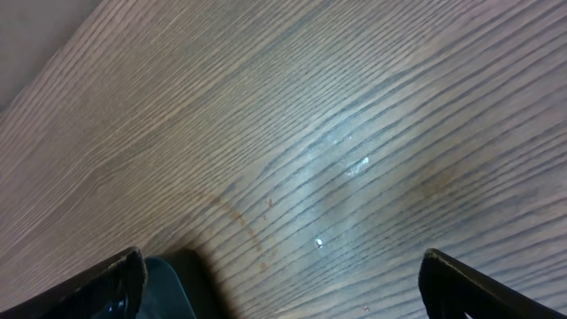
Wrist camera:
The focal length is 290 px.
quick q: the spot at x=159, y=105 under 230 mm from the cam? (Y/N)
N
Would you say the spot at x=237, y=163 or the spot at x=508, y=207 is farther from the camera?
The spot at x=237, y=163
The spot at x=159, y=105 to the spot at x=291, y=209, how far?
170 mm
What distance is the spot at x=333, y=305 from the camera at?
237 mm
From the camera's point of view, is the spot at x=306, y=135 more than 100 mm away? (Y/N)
Y
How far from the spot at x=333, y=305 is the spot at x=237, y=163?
146 mm
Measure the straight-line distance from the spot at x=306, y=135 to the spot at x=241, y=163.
66 mm
